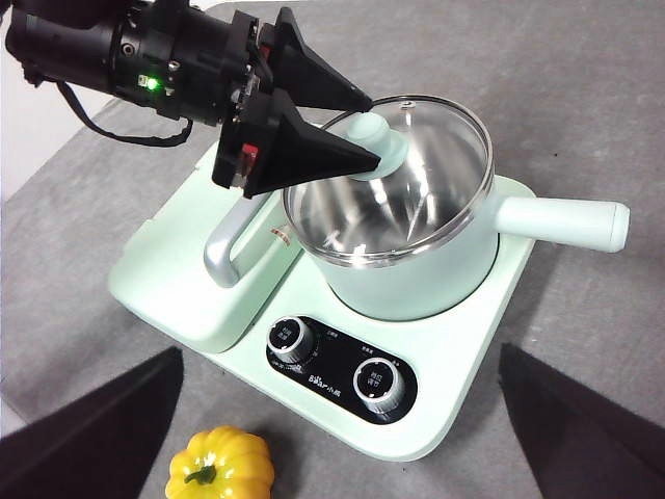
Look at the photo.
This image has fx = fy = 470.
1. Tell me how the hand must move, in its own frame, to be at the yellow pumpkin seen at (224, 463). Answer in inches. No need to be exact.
left 3 / down 8 / forward 6
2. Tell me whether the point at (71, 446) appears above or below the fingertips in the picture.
Below
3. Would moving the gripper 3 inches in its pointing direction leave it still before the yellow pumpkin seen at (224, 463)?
Yes
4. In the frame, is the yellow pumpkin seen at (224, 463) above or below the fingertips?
Below
